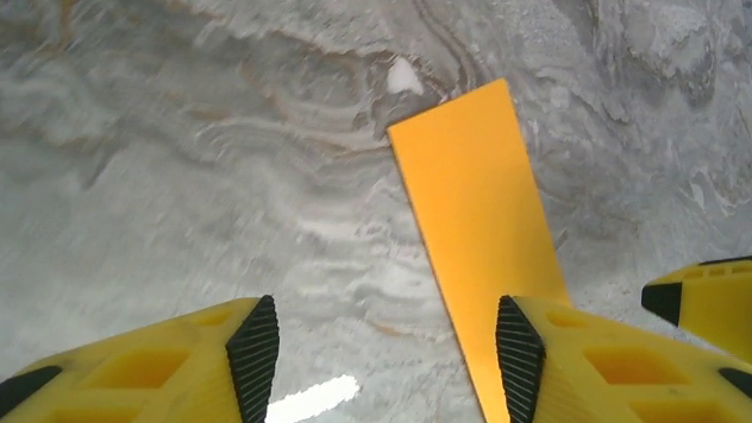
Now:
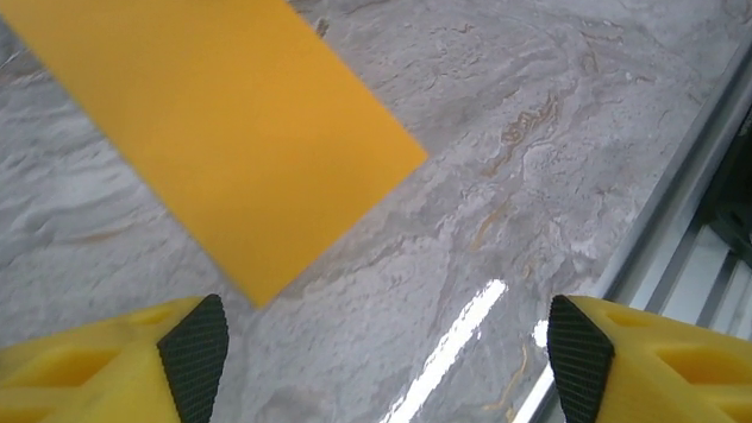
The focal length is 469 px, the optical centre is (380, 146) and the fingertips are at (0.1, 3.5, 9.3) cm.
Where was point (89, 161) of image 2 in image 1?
[411, 259]
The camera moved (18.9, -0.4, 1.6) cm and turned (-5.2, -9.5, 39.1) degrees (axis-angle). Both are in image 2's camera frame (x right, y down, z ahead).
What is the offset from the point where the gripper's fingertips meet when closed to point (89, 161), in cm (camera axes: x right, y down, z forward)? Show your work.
Match in image 1: (411, 259)
Lens distortion: small
With the camera's turn undone = (411, 259) rotated by (5.2, 9.5, -39.1) degrees = (536, 150)
Disparity in x = 536 - 89 = 447 px
Pixels from centre = 536 - 380 = 156 px
Depth = (focal length × move right - pixels from centre × move ahead) / disparity = (469 × 18.9 - 156 × 1.6) / 447 = (8864.1 - 249.6) / 447 = 8614.5 / 447 = 19.3 cm
Right of the camera = (x - centre x) × depth / focal length = (89 - 380) × 19.3 / 469 = -12.0 cm
Down from the camera = (y - centre y) × depth / focal length = (161 - 146) × 19.3 / 469 = 0.6 cm
Offset = (right, down, depth) - fingertips = (-12.0, 0.6, 19.3) - (0.1, 3.5, 9.3) = (-12.1, -2.9, 10.0) cm
If I closed now, would that point be between the fingertips? no
